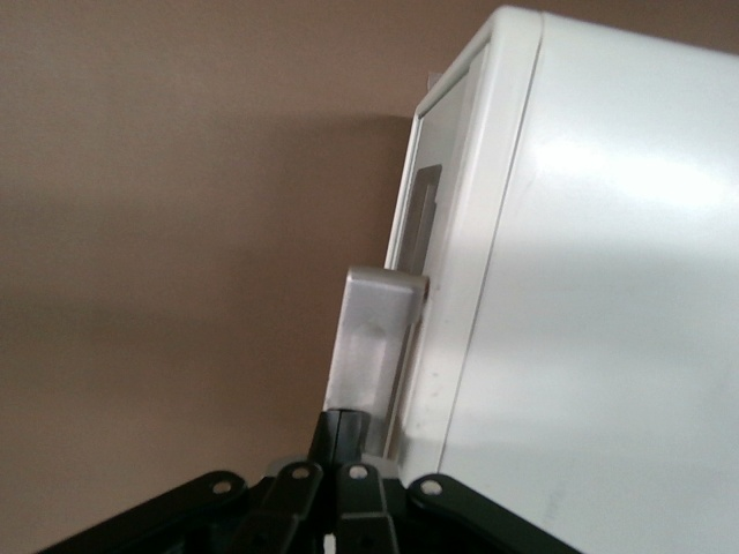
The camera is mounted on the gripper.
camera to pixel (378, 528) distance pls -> approx. 0.080 metres
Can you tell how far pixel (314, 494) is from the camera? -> approx. 0.102 metres
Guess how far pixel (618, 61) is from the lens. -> approx. 0.125 metres
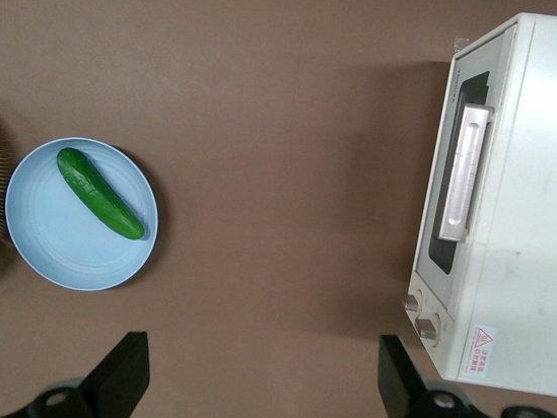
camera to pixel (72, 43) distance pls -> approx. 0.560 metres
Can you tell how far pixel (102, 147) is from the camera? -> approx. 0.570 metres
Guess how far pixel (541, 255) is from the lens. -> approx. 0.364 metres
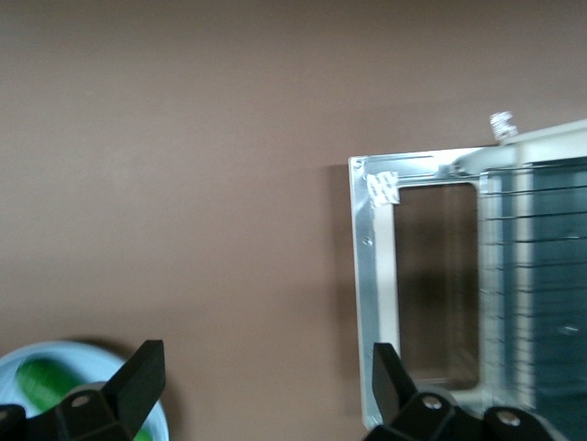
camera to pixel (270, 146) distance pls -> approx. 0.379 metres
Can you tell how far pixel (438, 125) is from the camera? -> approx. 0.381 metres
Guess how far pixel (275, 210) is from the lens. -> approx. 0.386 metres
